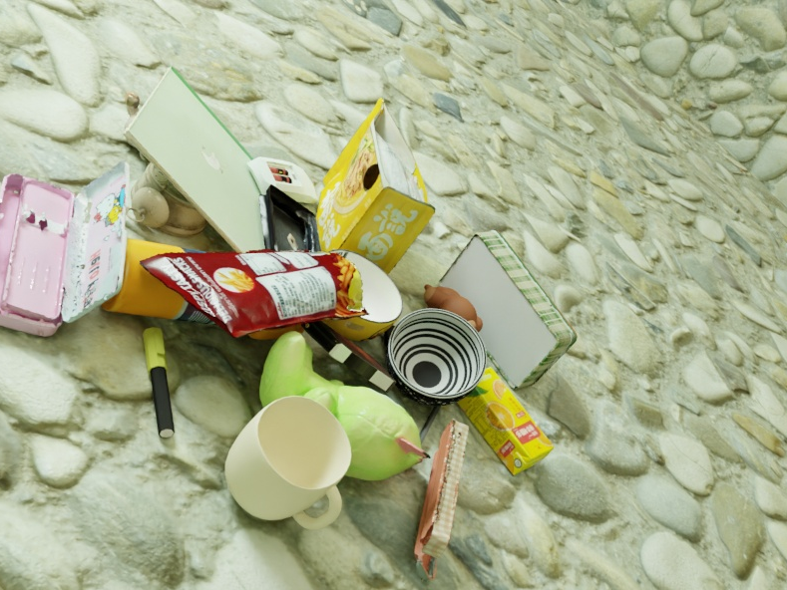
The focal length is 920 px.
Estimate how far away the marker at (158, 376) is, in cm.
89.0
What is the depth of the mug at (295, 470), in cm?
85.2
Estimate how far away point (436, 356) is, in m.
1.077
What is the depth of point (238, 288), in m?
0.889
